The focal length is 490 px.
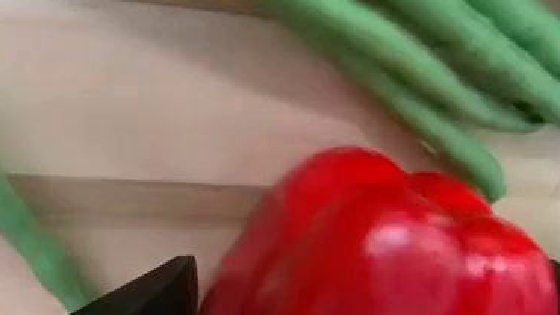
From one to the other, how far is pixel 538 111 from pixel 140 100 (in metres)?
0.08

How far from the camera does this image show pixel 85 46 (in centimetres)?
8.7

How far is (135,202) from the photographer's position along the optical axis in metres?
0.11

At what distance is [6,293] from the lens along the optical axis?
4.57 inches

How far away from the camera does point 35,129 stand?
0.310ft

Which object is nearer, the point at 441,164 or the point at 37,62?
the point at 37,62

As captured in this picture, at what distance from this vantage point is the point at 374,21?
84 millimetres

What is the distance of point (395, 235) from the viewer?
0.232ft

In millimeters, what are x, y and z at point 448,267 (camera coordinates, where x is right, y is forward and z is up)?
(26, 72, -17)

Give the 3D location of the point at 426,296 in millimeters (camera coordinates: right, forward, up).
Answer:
(22, 71, -21)

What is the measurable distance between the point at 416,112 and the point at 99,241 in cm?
7.4

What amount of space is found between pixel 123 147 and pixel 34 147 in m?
0.02

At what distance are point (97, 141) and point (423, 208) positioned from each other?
0.06 metres

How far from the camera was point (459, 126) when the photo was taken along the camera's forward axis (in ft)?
0.33

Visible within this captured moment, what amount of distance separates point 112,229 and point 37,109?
0.03 meters

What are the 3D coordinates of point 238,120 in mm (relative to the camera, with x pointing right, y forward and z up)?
(-8, 99, 7)

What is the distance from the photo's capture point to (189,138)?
0.10 metres

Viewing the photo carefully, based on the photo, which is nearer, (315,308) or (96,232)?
(315,308)

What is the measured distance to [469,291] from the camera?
72 mm
